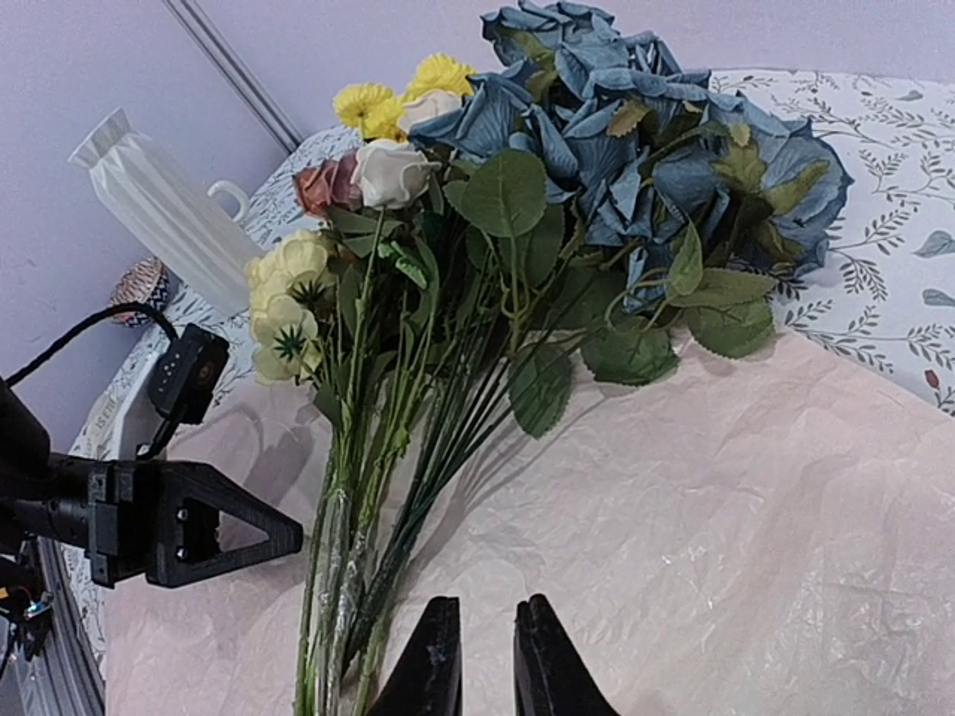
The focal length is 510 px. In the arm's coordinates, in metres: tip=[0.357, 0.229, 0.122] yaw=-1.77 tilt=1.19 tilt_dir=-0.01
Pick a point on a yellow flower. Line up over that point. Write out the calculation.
Yellow flower: at (439, 70)
Going straight down, the gripper lands at: (610, 654)
Error right in the image ≈ -0.044 m
Error up in the image ≈ 0.435 m
Image right, in the arm's axes = (cos(yaw), sin(yaw)) = (cos(-1.77), sin(-1.77)) = (-0.198, -0.980)
Image up, in the arm's axes = (-sin(yaw), cos(yaw)) = (0.980, -0.198)
Move = error right * image right + error up * image up = -0.044 * (-0.198, -0.980) + 0.435 * (0.980, -0.198) = (0.435, -0.043) m
Goal = tip + move = (0.357, 0.229) + (0.435, -0.043) = (0.792, 0.186) m
Length of the move = sqrt(0.435^2 + (-0.043)^2) = 0.437 m
Already lined up (within 0.02 m)? 0.437 >= 0.02, so no
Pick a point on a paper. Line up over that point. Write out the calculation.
Paper: at (731, 528)
Going straight down, the gripper lands at: (610, 654)
Error right in the image ≈ 0.056 m
Error up in the image ≈ 0.040 m
Image right, in the arm's axes = (cos(yaw), sin(yaw)) = (cos(-1.77), sin(-1.77)) = (-0.198, -0.980)
Image up, in the arm's axes = (-sin(yaw), cos(yaw)) = (0.980, -0.198)
Move = error right * image right + error up * image up = 0.056 * (-0.198, -0.980) + 0.040 * (0.980, -0.198) = (0.028, -0.063) m
Goal = tip + move = (0.357, 0.229) + (0.028, -0.063) = (0.385, 0.166) m
Length of the move = sqrt(0.028^2 + (-0.063)^2) = 0.069 m
Already lined up (within 0.02 m)? 0.069 >= 0.02, so no
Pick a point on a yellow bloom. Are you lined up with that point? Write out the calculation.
Yellow bloom: at (382, 118)
Going straight down, the gripper lands at: (610, 654)
Error right in the image ≈ -0.088 m
Error up in the image ≈ 0.358 m
Image right, in the arm's axes = (cos(yaw), sin(yaw)) = (cos(-1.77), sin(-1.77)) = (-0.198, -0.980)
Image up, in the arm's axes = (-sin(yaw), cos(yaw)) = (0.980, -0.198)
Move = error right * image right + error up * image up = -0.088 * (-0.198, -0.980) + 0.358 * (0.980, -0.198) = (0.368, 0.015) m
Goal = tip + move = (0.357, 0.229) + (0.368, 0.015) = (0.725, 0.244) m
Length of the move = sqrt(0.368^2 + 0.015^2) = 0.368 m
Lined up (within 0.02 m)? 0.368 >= 0.02, so no
